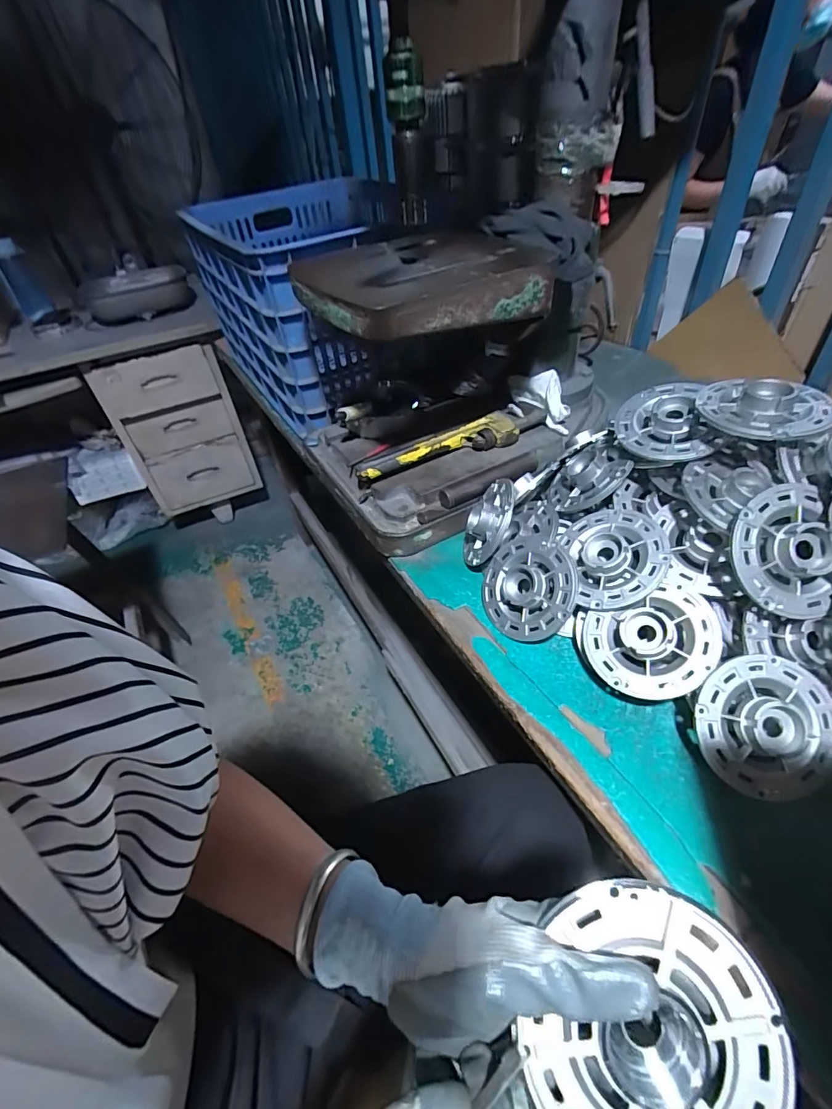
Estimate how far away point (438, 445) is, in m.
0.65
